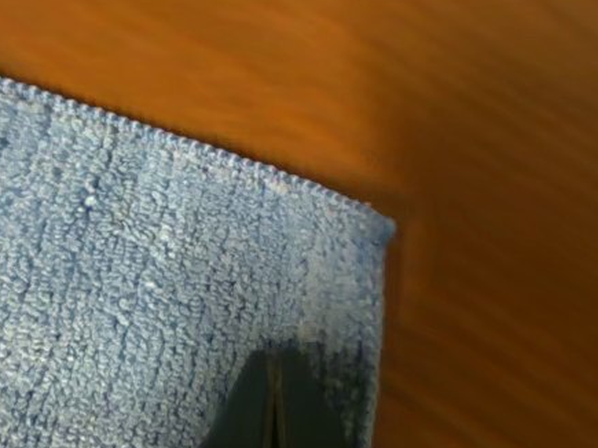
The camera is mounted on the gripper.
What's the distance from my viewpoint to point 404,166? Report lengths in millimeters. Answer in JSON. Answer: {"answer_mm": 113}
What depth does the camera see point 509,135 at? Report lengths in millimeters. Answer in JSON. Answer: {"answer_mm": 118}
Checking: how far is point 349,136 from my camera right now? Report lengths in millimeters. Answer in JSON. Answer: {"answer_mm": 112}
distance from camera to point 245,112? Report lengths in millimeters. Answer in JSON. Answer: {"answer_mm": 109}
